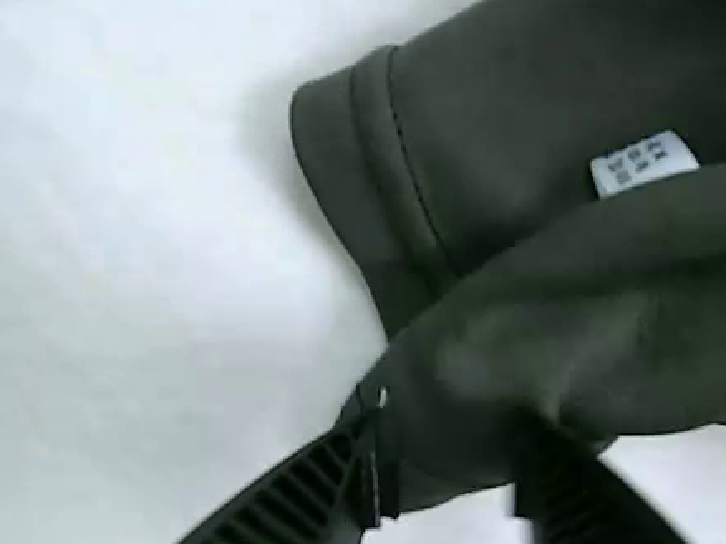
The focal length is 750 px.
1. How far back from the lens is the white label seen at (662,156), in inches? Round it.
That's 5 in.
